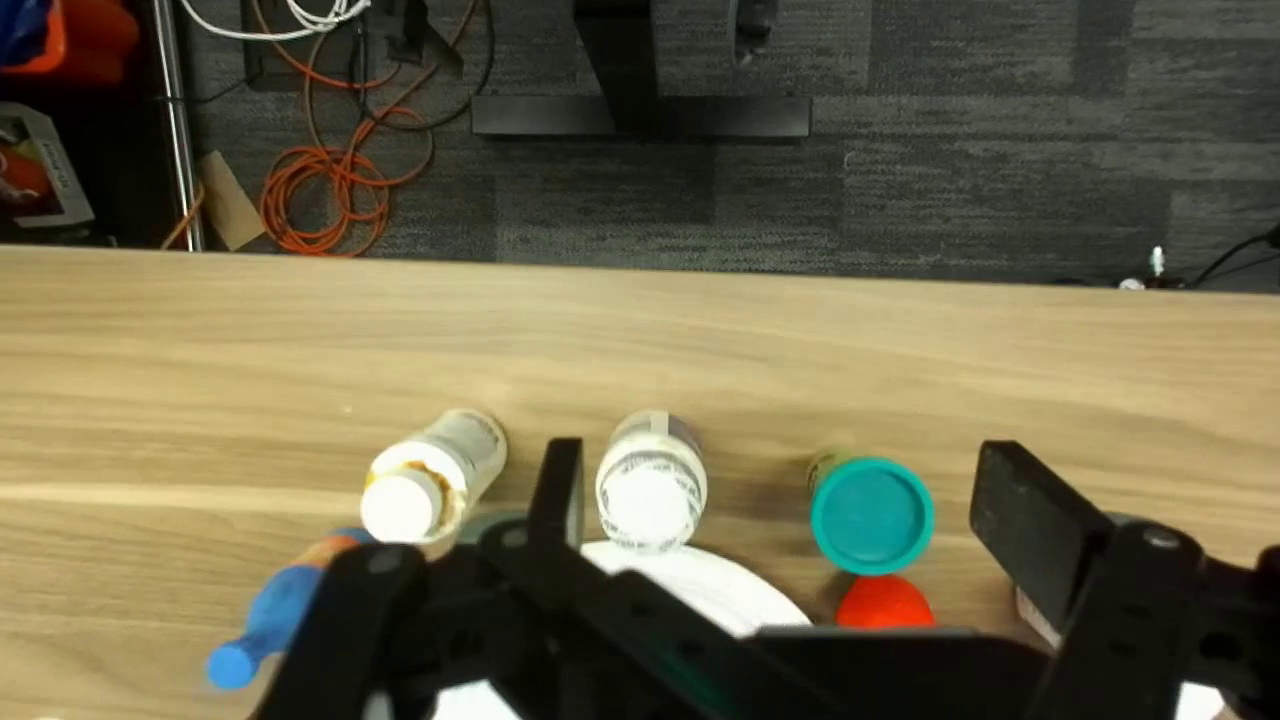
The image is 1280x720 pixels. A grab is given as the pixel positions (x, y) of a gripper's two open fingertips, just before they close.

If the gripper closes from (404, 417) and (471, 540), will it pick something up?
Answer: Yes

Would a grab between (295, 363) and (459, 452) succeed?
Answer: No

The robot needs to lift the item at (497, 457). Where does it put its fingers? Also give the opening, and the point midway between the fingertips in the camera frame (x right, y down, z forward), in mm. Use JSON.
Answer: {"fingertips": [[396, 562], [467, 388]], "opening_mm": 80, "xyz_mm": [-86, 46, 299]}

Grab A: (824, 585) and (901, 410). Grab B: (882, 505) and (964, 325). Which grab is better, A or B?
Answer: A

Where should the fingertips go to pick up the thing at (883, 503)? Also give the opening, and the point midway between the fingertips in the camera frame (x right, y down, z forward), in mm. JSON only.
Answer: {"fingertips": [[792, 543], [920, 449]], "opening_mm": 72, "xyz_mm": [96, 60, 334]}

